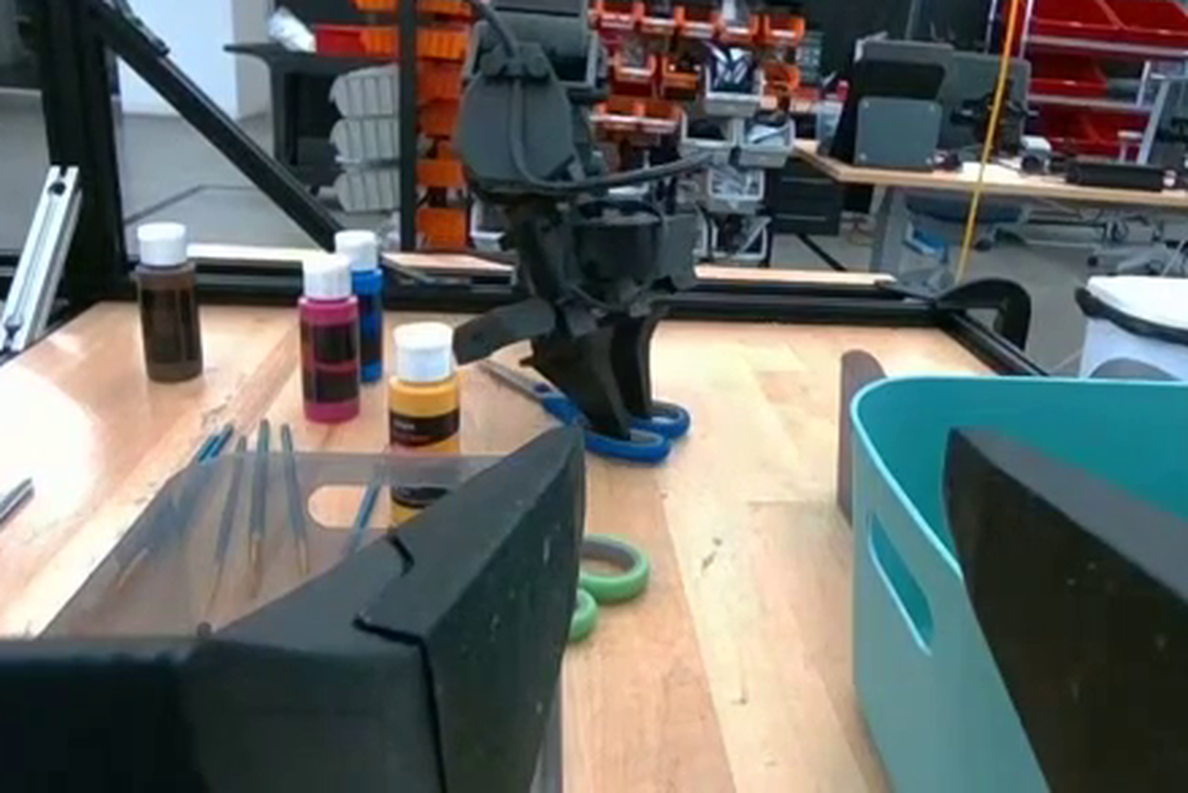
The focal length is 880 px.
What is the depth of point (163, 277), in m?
0.543
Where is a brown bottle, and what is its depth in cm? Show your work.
Position in the image: (166, 277)
Edge pixels: (160, 222), (175, 381)
Size in the image = √((175 − 160)² + (381 − 222)²) = 160 px
True size ≈ 10.3 cm
Distance = focal length × true size ÷ size in the image = 880 × 10.3 ÷ 160 = 56.6 cm
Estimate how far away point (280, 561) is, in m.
0.345
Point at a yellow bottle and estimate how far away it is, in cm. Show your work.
Position in the image: (423, 372)
Edge pixels: (388, 388), (458, 388)
Size in the image = 458 − 388 = 70 px
True size ≈ 3.4 cm
Distance = focal length × true size ÷ size in the image = 880 × 3.4 ÷ 70 = 42.7 cm
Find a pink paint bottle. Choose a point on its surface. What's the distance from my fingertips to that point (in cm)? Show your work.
Where the fingertips would meet: at (764, 460), depth ≈ 10.9 cm
Pink paint bottle: at (328, 301), depth ≈ 51.7 cm
Ahead = object depth − fingertip depth = 51.7 − 10.9 = 40.8 cm
Right of the fingertips ≈ -21.9 cm
Down from the fingertips ≈ -2.4 cm
Straight-line distance = √(ahead² + right² + down²) = √(40.8² + (-21.9)² + (-2.4)²) = 46.4 cm
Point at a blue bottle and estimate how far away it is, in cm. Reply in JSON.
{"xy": [358, 242], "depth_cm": 56.6}
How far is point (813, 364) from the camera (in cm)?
69.7
